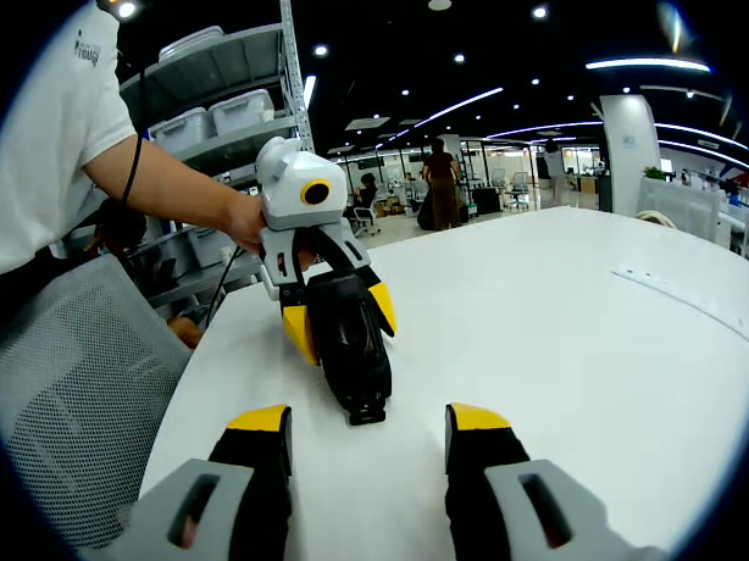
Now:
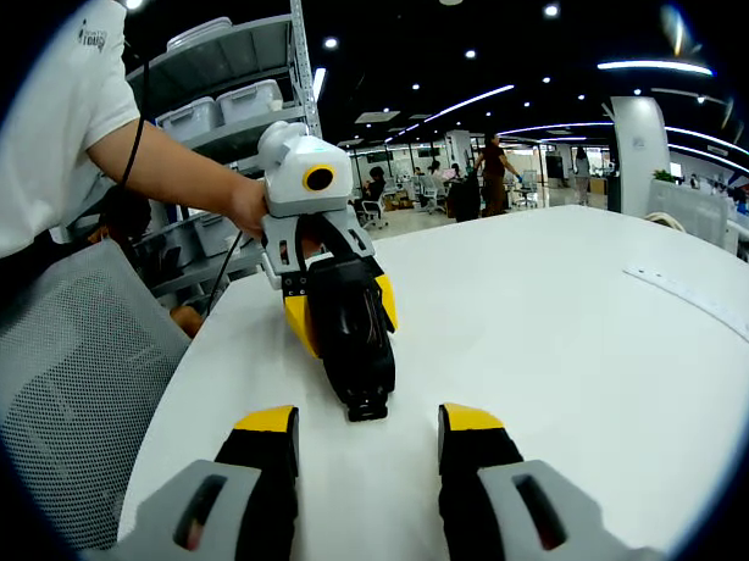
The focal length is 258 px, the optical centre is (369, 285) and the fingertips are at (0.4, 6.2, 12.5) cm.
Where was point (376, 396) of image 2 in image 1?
[374, 401]
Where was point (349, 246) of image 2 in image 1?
[346, 257]
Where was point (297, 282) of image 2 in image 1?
[294, 293]
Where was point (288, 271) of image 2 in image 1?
[286, 282]
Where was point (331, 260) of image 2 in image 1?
[329, 274]
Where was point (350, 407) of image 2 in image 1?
[351, 413]
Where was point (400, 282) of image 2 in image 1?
[398, 288]
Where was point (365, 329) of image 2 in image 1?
[362, 340]
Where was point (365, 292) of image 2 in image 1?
[361, 305]
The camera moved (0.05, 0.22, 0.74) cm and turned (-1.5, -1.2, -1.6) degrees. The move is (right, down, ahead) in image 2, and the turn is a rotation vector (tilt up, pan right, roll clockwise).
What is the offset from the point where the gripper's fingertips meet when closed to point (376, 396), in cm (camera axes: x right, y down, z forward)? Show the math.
Same point in image 1: (374, 401)
Lens distortion: small
With the camera's turn undone = (374, 401) rotated by (1.5, 1.2, 1.6) degrees = (376, 393)
Parallax in y = 393 - 396 = -3 px, too small to triangulate
Depth by eye ≈ 14.8 cm
Right of the camera ≈ 0.4 cm
Down from the camera ≈ 6.8 cm
Offset = (right, down, depth) - fingertips = (0.4, 6.8, 14.8) - (0.4, 6.2, 12.5) = (0.0, 0.6, 2.3) cm
If I closed now, would that point be between the fingertips? no
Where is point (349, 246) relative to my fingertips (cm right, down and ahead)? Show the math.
Same point in image 1: (346, 257)
Lens distortion: small
With the camera's turn undone = (346, 257) rotated by (1.5, 1.2, 1.6) degrees = (352, 250)
Parallax in y = 250 - 246 = 4 px, too small to triangulate
Depth by eye ≈ 23.8 cm
Right of the camera = (x - centre x) × depth / focal length = (349 - 369) × 23.8 / 258 = -1.8 cm
Down from the camera = (y - centre y) × depth / focal length = (246 - 285) × 23.8 / 258 = -3.6 cm
Offset = (right, down, depth) - fingertips = (-1.8, -3.6, 23.8) - (0.4, 6.2, 12.5) = (-2.2, -9.8, 11.3) cm
If I closed now, would that point be between the fingertips? no
